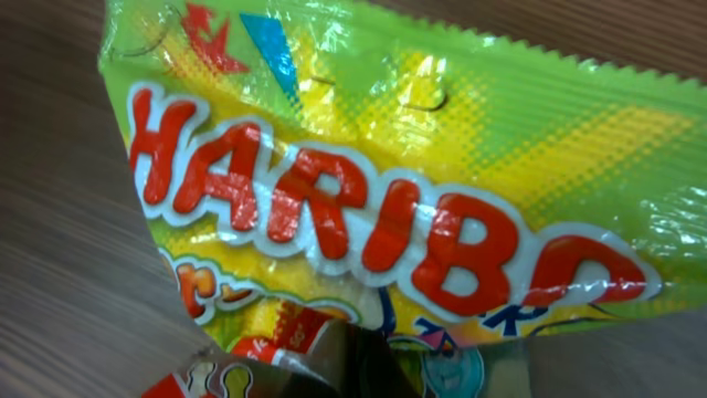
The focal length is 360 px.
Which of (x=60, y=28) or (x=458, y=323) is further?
(x=60, y=28)

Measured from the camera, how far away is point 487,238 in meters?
0.087

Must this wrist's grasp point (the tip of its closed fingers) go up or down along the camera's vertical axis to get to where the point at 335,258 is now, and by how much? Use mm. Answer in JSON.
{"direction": "up", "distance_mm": 20}

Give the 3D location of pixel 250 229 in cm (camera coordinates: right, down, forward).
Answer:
(-2.5, 0.8, 8.8)

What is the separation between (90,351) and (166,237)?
90 millimetres

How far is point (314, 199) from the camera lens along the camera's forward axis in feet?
0.282

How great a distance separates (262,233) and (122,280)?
8.7 cm

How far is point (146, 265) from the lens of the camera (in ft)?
0.444

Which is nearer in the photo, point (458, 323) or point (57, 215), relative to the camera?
point (458, 323)

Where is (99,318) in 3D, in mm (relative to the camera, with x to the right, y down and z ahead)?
(-100, 48, 141)

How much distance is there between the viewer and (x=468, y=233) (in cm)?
8.7

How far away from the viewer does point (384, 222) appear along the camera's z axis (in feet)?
0.282

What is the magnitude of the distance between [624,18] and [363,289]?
0.105 meters

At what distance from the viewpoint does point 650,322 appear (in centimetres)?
10.6

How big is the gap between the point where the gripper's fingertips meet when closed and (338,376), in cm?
2.9

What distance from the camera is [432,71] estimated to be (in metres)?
0.105

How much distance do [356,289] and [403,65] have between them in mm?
65

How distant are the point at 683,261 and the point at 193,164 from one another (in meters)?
0.127

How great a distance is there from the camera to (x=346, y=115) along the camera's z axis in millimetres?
101

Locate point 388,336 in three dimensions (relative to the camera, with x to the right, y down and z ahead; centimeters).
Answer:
(0.9, 3.4, 8.8)

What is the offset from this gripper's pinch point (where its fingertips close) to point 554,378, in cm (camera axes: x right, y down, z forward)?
(6.5, 2.2, 1.7)

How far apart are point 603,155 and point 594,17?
4.0 centimetres

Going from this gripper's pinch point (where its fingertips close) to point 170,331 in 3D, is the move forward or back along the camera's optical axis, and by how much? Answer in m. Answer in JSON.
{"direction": "forward", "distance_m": 0.041}

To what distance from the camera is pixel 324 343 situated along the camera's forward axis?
73 mm

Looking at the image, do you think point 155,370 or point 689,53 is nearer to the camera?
point 689,53
